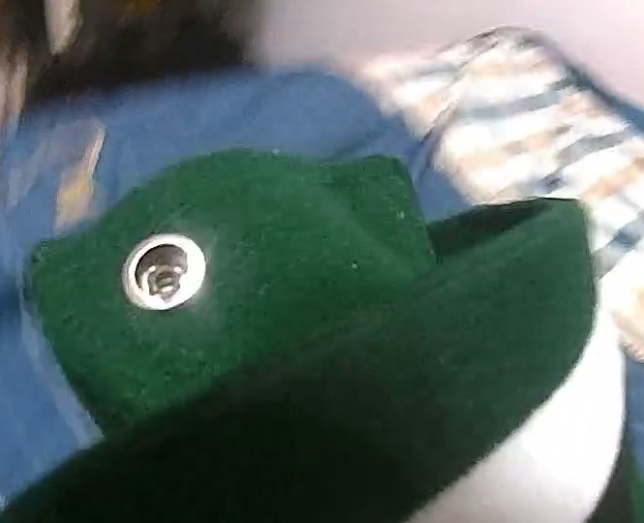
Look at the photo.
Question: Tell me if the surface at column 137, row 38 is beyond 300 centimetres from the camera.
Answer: no

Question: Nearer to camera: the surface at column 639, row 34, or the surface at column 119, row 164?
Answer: the surface at column 119, row 164

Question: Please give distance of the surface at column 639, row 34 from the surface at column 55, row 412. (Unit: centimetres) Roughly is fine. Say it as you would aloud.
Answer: one hundred sixteen centimetres

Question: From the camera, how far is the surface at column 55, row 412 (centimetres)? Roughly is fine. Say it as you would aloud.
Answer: thirty-five centimetres

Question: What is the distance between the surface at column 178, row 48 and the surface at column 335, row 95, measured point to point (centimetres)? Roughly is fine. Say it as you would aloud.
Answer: one hundred fourteen centimetres

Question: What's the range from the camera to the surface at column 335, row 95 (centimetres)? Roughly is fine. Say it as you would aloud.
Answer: seventy-nine centimetres

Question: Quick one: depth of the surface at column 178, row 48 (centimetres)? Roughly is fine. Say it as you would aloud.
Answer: one hundred seventy-three centimetres

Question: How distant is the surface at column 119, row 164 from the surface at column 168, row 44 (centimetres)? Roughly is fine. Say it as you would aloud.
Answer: one hundred thirty-seven centimetres

